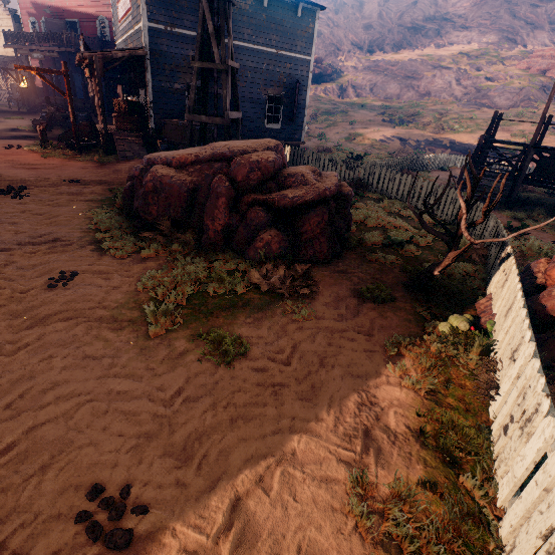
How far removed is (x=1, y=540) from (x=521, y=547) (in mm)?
3539

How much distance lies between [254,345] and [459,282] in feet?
14.4

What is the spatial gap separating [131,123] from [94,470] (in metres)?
15.4

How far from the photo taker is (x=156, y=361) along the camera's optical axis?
3818mm

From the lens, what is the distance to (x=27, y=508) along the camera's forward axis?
2.48m

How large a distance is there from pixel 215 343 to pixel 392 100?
51.3 metres

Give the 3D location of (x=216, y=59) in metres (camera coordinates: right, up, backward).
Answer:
(-1.76, 6.34, -9.15)

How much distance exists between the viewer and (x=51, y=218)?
7383 mm

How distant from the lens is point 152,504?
257cm

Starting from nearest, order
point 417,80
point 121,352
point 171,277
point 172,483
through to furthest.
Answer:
point 172,483 → point 121,352 → point 171,277 → point 417,80

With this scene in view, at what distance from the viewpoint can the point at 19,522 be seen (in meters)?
2.39

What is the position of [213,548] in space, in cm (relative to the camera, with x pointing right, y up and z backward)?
(-45, -190, -235)

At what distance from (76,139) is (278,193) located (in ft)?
38.4

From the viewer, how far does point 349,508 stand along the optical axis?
257 cm

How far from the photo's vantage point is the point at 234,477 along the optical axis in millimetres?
2773

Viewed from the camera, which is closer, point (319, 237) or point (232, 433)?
point (232, 433)

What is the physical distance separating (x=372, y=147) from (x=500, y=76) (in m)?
27.4

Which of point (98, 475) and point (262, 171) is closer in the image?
point (98, 475)

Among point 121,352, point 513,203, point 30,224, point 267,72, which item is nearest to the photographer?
point 121,352

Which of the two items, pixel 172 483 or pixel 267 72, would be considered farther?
pixel 267 72

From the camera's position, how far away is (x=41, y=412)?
3.13m

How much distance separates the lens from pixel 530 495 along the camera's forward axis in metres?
2.28

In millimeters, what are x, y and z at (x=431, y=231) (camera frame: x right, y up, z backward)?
(2632, 798, -5382)
